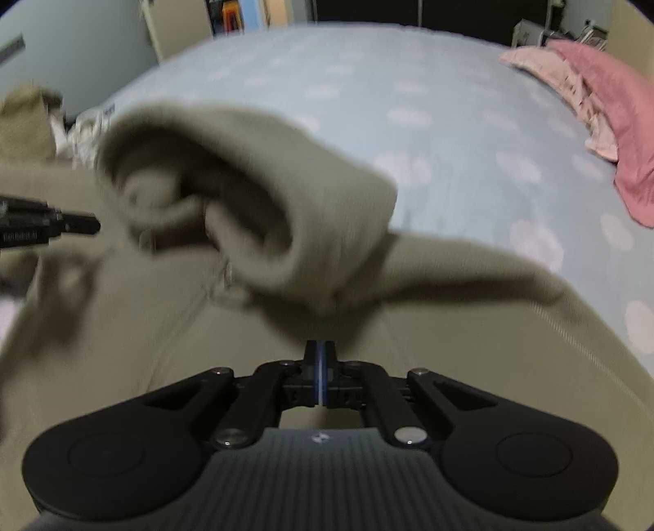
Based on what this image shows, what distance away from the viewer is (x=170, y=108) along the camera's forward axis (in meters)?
0.161

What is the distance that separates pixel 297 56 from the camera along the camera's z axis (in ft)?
2.201

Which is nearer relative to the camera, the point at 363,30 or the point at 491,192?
the point at 491,192

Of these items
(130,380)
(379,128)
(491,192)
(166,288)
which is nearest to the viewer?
(130,380)

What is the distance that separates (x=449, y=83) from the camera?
0.518m

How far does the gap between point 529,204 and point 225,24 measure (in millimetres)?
3902

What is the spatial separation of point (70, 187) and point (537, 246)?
543 mm

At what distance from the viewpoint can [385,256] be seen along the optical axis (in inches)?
8.09

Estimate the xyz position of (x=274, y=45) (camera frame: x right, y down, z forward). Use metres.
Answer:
(-0.162, -0.761, 0.793)

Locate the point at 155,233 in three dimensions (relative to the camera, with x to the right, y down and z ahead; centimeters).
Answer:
(-15.1, -3.9, 24.3)

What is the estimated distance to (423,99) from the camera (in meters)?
0.462

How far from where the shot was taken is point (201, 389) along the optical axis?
0.252 feet

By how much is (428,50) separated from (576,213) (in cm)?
70.8

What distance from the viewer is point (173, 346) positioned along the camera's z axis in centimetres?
20.8

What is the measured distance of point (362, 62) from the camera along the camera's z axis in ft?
1.983

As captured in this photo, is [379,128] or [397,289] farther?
[379,128]

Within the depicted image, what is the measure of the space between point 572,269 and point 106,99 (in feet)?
6.977

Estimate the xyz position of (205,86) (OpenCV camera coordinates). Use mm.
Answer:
(-288, -459, 600)

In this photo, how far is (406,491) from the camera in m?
0.041

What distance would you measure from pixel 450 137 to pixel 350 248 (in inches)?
13.32

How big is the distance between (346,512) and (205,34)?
8.775ft

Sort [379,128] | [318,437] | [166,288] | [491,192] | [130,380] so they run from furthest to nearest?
[379,128], [491,192], [166,288], [130,380], [318,437]

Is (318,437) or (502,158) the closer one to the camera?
(318,437)
